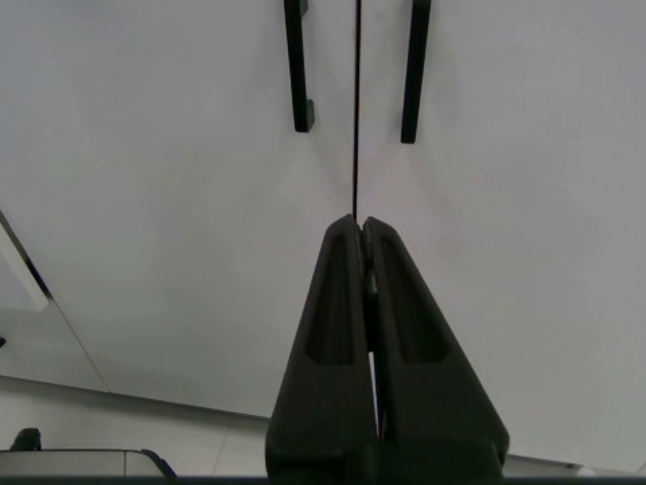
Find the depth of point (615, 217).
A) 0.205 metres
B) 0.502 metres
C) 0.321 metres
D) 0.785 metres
C

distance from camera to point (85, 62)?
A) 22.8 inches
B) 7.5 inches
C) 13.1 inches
C

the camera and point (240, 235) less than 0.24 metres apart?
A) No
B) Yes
A

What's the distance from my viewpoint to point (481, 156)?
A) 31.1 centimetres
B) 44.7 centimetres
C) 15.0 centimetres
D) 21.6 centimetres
A

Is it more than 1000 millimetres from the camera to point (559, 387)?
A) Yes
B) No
B

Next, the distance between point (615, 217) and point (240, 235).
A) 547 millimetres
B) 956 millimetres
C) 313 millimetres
C

